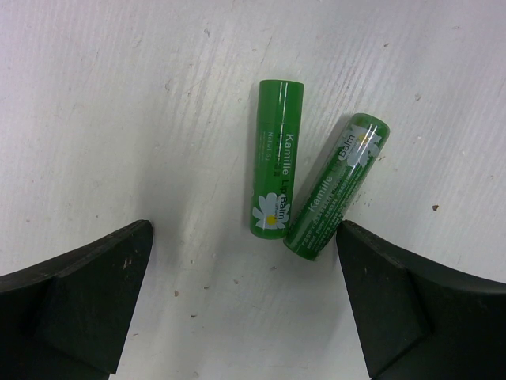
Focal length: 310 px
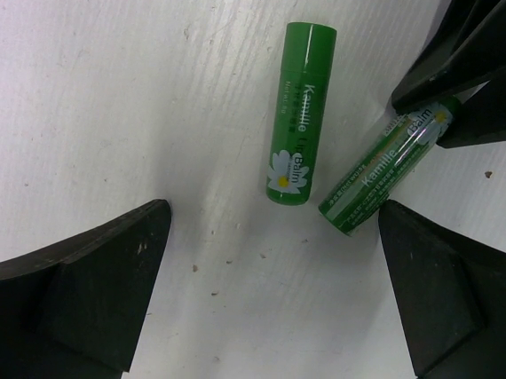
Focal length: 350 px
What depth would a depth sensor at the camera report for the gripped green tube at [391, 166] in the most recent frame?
13.2 centimeters

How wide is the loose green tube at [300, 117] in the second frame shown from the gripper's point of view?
1.7 centimeters

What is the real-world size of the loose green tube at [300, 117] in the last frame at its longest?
6.8 centimeters

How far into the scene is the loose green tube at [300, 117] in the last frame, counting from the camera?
12.7 centimeters

